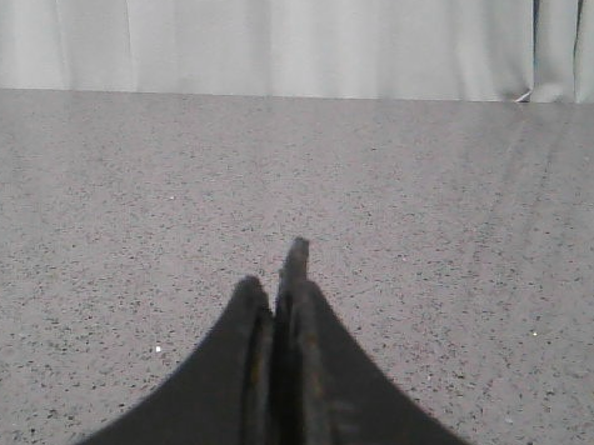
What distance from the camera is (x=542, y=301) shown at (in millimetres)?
416

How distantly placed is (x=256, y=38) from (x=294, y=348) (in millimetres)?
734

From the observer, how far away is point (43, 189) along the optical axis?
54.7cm

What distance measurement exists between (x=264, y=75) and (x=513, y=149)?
332 mm

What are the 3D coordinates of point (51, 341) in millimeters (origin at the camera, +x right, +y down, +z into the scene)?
(-145, 70, 367)

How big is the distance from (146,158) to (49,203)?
0.391 feet

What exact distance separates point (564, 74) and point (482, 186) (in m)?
0.325

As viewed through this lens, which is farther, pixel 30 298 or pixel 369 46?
pixel 369 46

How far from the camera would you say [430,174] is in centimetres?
59.9

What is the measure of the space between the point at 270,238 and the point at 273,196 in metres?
0.073

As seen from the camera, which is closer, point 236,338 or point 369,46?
point 236,338

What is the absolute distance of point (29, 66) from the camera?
2.643 ft

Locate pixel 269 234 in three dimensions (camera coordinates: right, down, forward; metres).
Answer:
(-0.022, 0.009, 0.486)

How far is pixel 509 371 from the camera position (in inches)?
14.01

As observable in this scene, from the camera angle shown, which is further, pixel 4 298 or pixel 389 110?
pixel 389 110

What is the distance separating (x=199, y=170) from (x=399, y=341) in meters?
0.292

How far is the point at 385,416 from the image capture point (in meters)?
0.072

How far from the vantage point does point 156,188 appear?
55.5 centimetres

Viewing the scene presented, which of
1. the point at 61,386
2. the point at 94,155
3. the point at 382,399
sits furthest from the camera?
the point at 94,155

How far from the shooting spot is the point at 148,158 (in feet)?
2.021

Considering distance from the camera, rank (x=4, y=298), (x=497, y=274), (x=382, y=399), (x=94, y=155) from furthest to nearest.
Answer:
1. (x=94, y=155)
2. (x=497, y=274)
3. (x=4, y=298)
4. (x=382, y=399)

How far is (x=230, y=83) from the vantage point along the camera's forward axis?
808 mm

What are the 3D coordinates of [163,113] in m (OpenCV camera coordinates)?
(-0.164, -0.134, 0.742)
